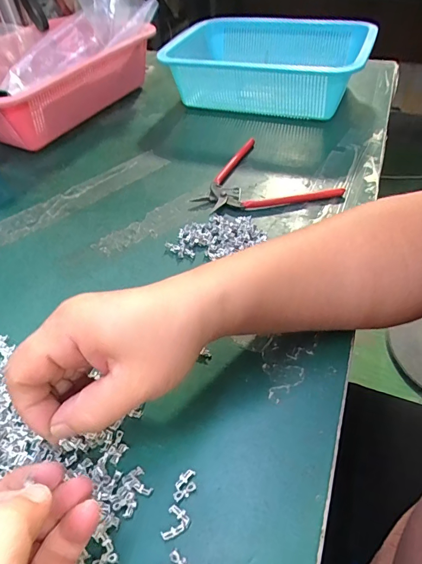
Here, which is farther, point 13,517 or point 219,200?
point 219,200

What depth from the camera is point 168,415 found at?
0.843 feet

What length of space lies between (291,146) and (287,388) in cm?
31.4

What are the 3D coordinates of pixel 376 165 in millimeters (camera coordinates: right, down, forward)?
(181, -127, 433)

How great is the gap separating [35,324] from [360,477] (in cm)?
39.6

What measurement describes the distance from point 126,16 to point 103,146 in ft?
0.729

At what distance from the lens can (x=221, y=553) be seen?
0.659 ft

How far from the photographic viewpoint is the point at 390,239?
258 millimetres

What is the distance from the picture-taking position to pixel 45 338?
7.48 inches

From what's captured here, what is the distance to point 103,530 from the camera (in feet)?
0.685

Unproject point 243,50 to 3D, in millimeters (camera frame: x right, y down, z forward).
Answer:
(50, -356, 609)

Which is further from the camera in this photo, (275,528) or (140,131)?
(140,131)

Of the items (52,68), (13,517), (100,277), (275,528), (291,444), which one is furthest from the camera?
(52,68)

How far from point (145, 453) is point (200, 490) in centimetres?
4.0

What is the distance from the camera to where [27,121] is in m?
0.469

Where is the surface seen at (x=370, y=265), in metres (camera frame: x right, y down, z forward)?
(0.101, -0.010, 0.251)

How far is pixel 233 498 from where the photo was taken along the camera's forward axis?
0.218 meters

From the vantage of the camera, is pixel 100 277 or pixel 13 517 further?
pixel 100 277

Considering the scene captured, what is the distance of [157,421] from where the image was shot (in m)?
0.254

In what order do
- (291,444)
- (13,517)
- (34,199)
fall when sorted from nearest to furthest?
1. (13,517)
2. (291,444)
3. (34,199)

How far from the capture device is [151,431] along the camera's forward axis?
24.9 centimetres

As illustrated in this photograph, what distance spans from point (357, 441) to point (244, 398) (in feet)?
0.953

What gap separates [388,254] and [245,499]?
171 mm
